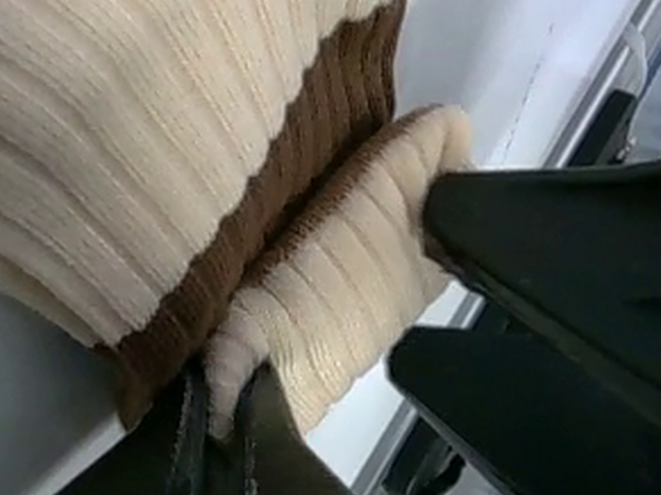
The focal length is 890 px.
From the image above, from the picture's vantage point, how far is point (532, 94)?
290 mm

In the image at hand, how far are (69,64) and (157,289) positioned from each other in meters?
0.039

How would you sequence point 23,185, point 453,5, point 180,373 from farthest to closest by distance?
point 453,5 > point 180,373 > point 23,185

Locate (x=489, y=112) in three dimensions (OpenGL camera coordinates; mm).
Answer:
(44, 38, -255)

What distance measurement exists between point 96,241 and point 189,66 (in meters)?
0.024

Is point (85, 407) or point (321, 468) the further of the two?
point (85, 407)

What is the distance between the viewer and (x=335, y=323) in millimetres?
150

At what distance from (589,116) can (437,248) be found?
24.8cm

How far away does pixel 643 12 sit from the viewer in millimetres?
392

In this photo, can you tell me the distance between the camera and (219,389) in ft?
0.415

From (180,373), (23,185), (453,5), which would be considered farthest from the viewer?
(453,5)

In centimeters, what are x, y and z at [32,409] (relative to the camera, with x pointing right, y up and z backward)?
(-4.2, -2.3, -12.2)

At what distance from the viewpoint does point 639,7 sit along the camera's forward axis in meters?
0.392

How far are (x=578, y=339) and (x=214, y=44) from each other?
69mm

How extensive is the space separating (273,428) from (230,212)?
3.4 centimetres

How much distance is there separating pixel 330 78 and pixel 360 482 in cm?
20.5

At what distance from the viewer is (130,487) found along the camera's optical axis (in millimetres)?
89

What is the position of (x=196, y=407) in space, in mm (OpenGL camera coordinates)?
(-18, -21, -117)

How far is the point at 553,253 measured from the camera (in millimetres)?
143

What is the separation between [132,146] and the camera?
0.102 m

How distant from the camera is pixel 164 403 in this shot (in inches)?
4.69

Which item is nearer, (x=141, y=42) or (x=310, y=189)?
(x=141, y=42)
